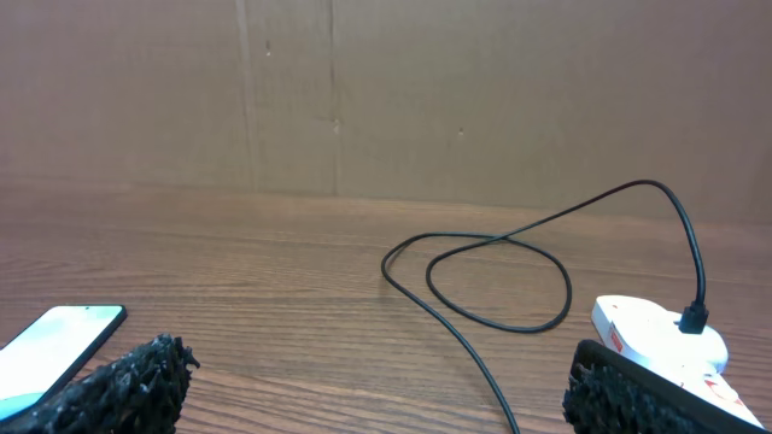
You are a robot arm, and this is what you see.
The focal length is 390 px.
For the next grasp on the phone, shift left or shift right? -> Left
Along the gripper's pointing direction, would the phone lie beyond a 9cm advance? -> Yep
